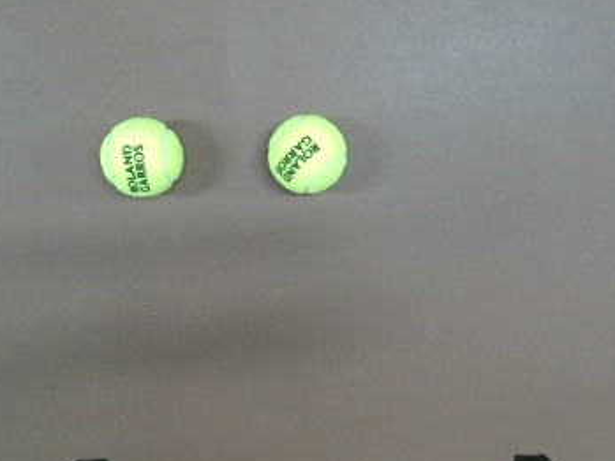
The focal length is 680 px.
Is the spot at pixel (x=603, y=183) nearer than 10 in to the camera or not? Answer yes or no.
no
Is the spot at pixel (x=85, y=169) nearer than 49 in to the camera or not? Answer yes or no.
yes
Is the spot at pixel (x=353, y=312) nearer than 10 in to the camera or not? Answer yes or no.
no
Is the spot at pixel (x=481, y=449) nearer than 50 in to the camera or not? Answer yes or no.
yes
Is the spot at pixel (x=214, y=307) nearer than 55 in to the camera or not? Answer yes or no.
yes
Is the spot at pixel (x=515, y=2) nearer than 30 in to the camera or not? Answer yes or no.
yes
